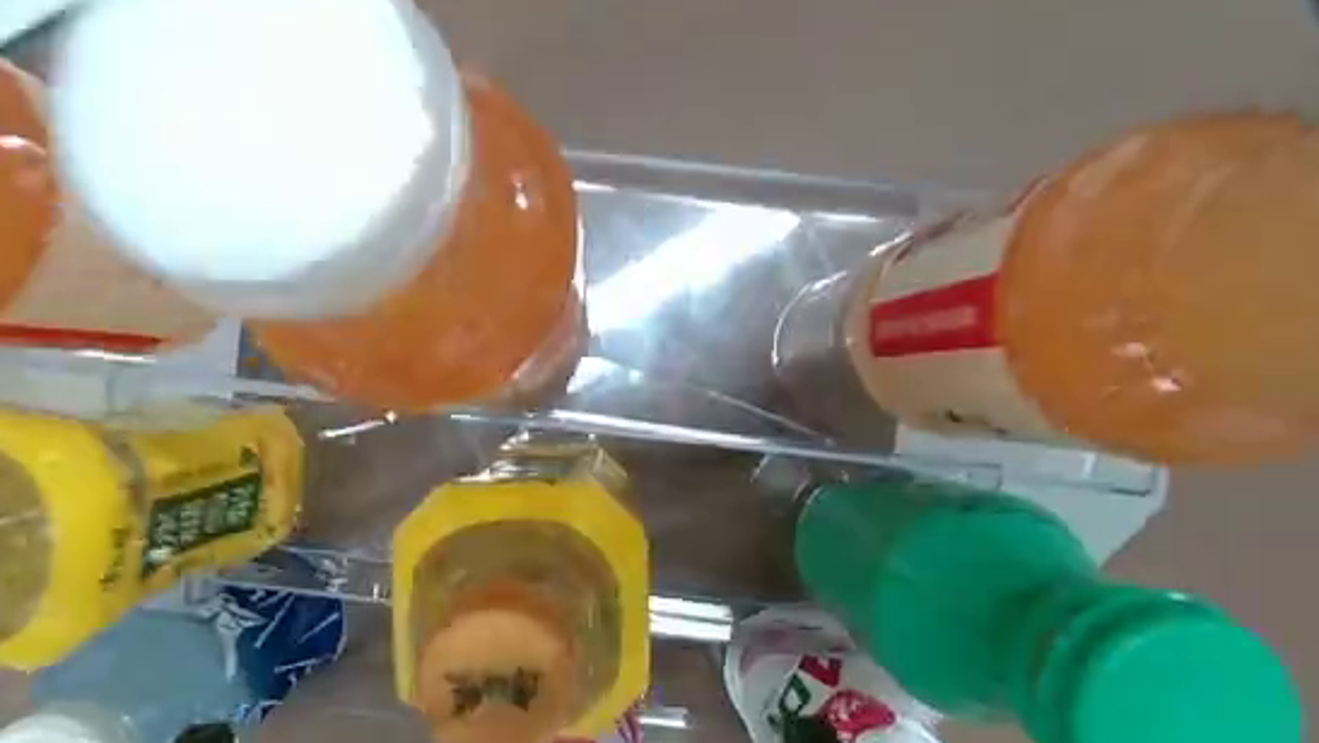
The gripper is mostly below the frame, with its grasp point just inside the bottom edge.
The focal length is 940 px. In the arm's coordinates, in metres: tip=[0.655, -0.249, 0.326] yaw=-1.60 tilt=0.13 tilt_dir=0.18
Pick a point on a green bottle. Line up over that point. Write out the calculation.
Green bottle: pixel (1052, 638)
Where the gripper would land: (522, 713)
Error right in the image ≈ 0.107 m
Error up in the image ≈ 0.005 m
Image right, in the arm's axes = (cos(yaw), sin(yaw)) = (cos(-1.60), sin(-1.60)) = (-0.029, -1.000)
Image up, in the arm's axes = (-sin(yaw), cos(yaw)) = (1.000, -0.029)
Move = error right × image right + error up × image up = 0.107 × (-0.029, -1.000) + 0.005 × (1.000, -0.029) = (0.002, -0.107) m
New position = tip + move = (0.655, -0.249) + (0.002, -0.107) = (0.657, -0.356) m
Length of the move = √(0.002² + (-0.107)²) = 0.107 m
Lined up to begin with (within 0.02 m)? 0.107 ≥ 0.02, so no
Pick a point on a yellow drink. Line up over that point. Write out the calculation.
Yellow drink: pixel (512, 623)
Where the gripper would land: (522, 713)
Error right in the image ≈ -0.001 m
Error up in the image ≈ 0.015 m
Image right, in the arm's axes = (cos(yaw), sin(yaw)) = (cos(-1.60), sin(-1.60)) = (-0.029, -1.000)
Image up, in the arm's axes = (-sin(yaw), cos(yaw)) = (1.000, -0.029)
Move = error right × image right + error up × image up = -0.001 × (-0.029, -1.000) + 0.015 × (1.000, -0.029) = (0.015, 0.001) m
New position = tip + move = (0.655, -0.249) + (0.015, 0.001) = (0.670, -0.248) m
Length of the move = √(0.015² + 0.001²) = 0.015 m
Lined up to begin with (within 0.02 m)? 0.015 < 0.02, so yes
